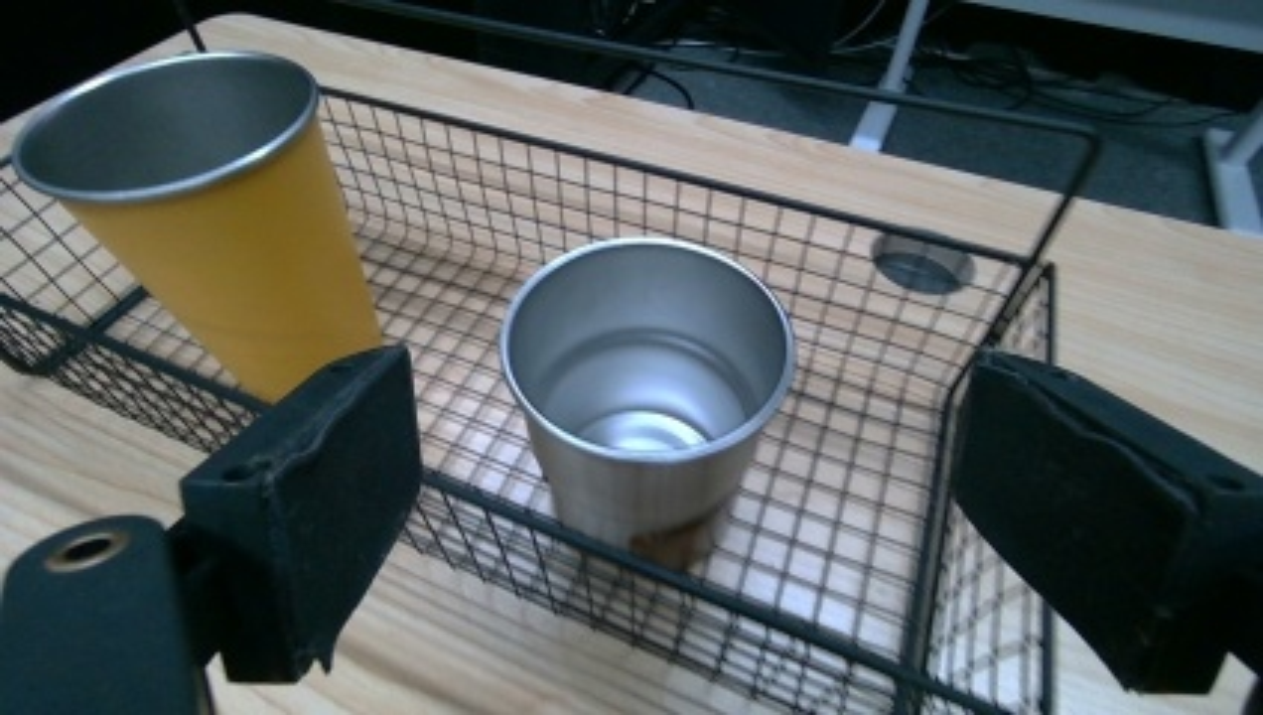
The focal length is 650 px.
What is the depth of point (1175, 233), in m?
0.330
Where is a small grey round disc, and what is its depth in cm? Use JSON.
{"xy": [918, 263], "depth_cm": 31.8}
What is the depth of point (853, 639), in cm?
20.5
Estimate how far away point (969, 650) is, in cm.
20.1
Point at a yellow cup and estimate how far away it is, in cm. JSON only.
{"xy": [224, 224], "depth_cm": 18.8}
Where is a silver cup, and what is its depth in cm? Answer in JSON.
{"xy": [647, 388], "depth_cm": 23.2}
